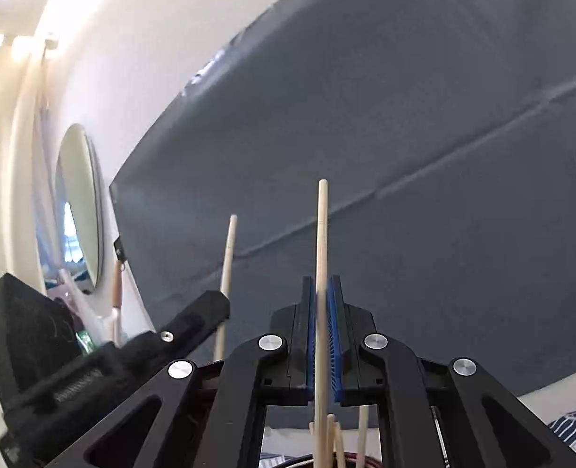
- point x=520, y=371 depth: 22.4 centimetres
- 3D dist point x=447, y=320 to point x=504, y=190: 14.7 centimetres
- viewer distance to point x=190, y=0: 39.6 centimetres
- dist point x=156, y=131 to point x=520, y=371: 66.7 centimetres
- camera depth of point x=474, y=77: 20.9 centimetres
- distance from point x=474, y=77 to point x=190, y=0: 51.2 centimetres
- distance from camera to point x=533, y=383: 21.5 centimetres
